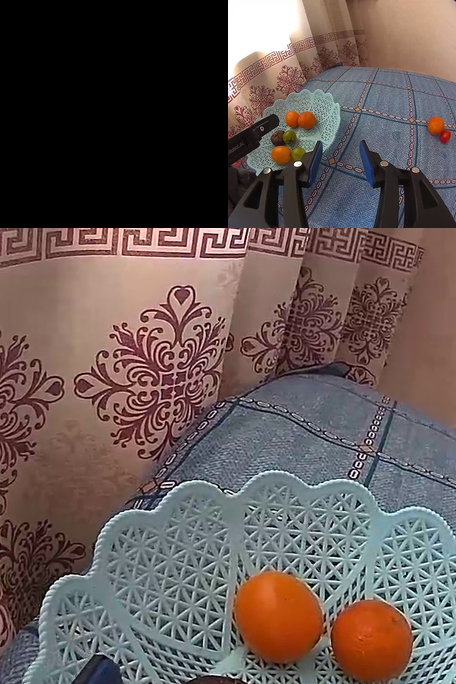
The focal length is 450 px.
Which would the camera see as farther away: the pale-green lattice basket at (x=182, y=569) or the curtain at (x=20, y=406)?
the curtain
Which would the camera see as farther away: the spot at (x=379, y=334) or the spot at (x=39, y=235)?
the spot at (x=379, y=334)
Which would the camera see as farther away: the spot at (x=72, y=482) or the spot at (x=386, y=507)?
the spot at (x=72, y=482)
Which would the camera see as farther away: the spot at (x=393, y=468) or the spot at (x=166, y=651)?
the spot at (x=393, y=468)
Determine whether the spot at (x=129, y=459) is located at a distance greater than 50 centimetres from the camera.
no
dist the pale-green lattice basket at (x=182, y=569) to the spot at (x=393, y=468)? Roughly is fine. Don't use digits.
twenty-one centimetres
